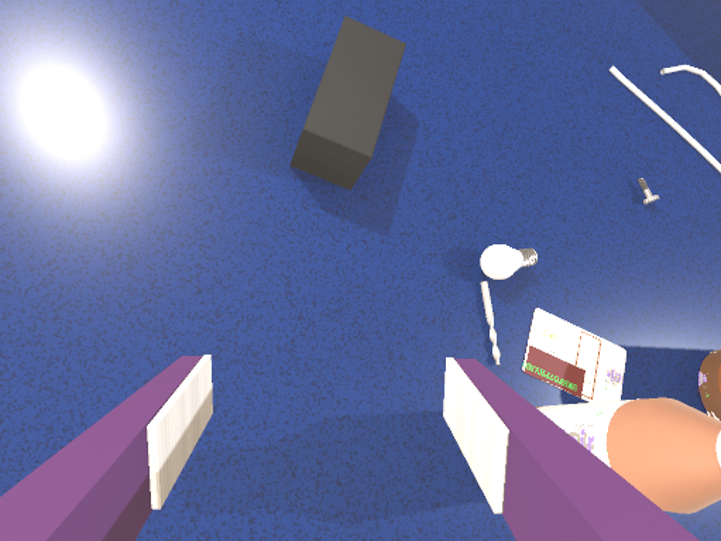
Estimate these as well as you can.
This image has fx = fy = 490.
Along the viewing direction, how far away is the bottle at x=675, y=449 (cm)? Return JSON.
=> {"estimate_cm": 24.1}
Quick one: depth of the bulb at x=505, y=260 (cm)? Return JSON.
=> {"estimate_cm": 36.5}
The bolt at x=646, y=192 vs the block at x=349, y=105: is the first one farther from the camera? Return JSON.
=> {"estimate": true}
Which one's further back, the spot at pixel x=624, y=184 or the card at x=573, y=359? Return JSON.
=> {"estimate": "spot at pixel x=624, y=184"}
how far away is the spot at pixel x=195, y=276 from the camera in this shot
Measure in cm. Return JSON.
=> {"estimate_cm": 31.4}
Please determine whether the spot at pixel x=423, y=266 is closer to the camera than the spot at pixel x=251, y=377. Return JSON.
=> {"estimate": false}
